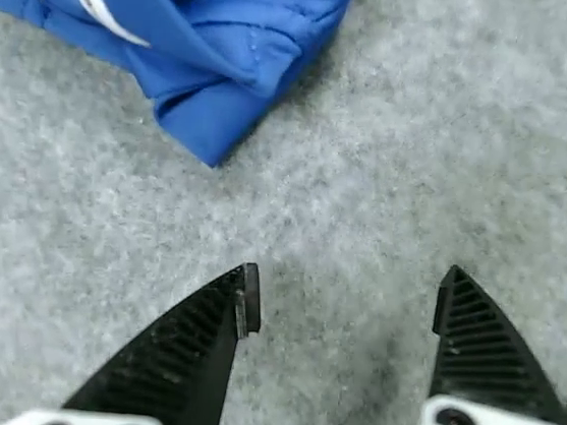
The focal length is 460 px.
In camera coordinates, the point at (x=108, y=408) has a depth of 8.0 cm.
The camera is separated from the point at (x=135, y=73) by 12.9 cm.
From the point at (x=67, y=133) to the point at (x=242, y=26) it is 6.4 cm.
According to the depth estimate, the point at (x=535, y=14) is 15.7 cm from the camera.
